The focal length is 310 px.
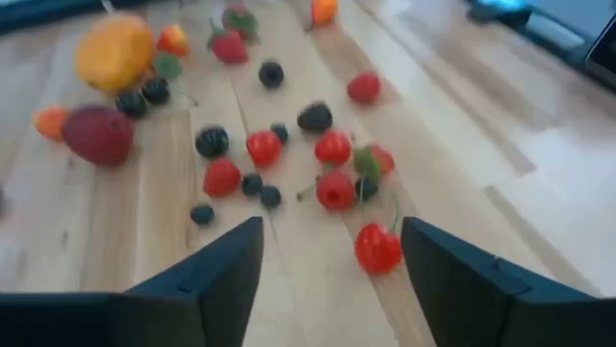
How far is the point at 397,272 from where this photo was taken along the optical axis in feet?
0.56

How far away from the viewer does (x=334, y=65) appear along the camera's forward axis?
0.30 metres

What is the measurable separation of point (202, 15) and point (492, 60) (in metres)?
0.34

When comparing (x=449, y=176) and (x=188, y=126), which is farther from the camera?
(x=188, y=126)

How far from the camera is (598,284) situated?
0.15 m

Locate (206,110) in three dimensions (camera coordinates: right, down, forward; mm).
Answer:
(-93, -59, 279)

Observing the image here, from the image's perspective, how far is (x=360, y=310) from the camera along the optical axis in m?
0.16

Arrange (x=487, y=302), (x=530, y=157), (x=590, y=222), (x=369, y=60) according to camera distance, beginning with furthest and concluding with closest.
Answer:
(x=369, y=60) > (x=530, y=157) > (x=590, y=222) > (x=487, y=302)

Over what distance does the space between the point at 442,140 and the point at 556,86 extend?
114 millimetres

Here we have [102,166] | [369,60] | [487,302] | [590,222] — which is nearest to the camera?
[487,302]

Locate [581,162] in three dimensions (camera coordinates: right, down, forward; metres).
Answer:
(0.177, -0.009, 0.201)

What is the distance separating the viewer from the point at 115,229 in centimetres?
21.0

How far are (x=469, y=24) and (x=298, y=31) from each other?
179 millimetres

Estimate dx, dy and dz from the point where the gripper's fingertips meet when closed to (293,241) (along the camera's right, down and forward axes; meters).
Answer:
(-0.020, 0.020, 0.080)

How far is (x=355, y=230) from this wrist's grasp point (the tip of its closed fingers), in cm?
8.2

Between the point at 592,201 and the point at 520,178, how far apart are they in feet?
0.13

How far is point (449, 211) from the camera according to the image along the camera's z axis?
0.19m

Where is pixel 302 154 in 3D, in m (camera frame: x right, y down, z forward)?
(-0.005, -0.016, 0.232)

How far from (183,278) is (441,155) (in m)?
0.20

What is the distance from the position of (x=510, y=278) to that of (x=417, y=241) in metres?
0.03

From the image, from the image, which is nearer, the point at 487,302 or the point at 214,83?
the point at 487,302

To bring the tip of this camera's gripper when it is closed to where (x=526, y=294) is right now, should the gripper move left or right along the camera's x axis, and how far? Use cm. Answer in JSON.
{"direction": "right", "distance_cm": 3.0}

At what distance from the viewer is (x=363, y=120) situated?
24.7 centimetres

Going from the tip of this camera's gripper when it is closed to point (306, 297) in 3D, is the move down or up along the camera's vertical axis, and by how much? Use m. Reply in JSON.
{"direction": "down", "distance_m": 0.046}

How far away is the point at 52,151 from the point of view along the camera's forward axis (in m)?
0.27

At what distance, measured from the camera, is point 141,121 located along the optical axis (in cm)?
27.9

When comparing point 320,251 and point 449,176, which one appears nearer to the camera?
point 320,251
